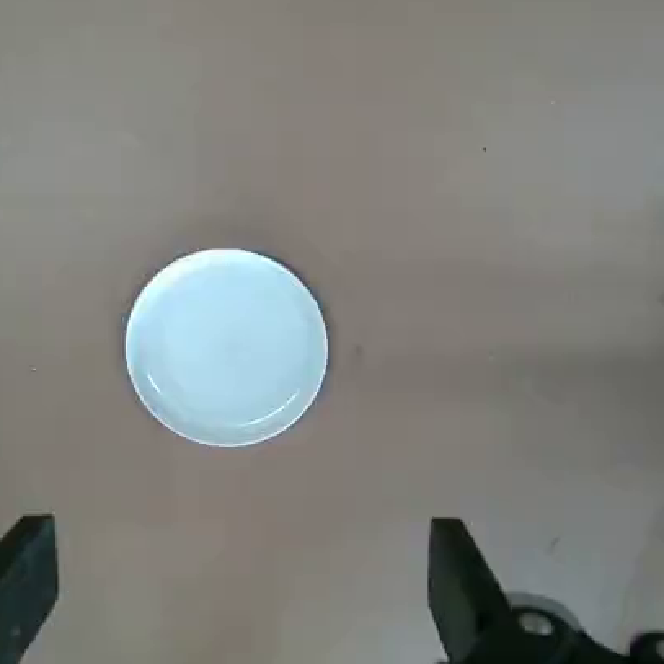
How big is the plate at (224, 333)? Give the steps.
Actual span ≈ 18.4 cm
Edge pixels: (126, 348), (327, 348)
Span in pixels = 327 − 126 = 201 px
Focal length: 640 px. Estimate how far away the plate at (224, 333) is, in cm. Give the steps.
Distance = focal length × actual span ÷ span in pixels = 640 × 18.4 ÷ 201 = 58.6 cm
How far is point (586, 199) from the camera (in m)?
0.576
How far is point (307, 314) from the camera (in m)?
0.577
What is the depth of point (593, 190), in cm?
57.5
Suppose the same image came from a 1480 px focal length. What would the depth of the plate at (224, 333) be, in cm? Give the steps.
Distance = focal length × actual span ÷ span in pixels = 1480 × 18.4 ÷ 201 = 135.5 cm
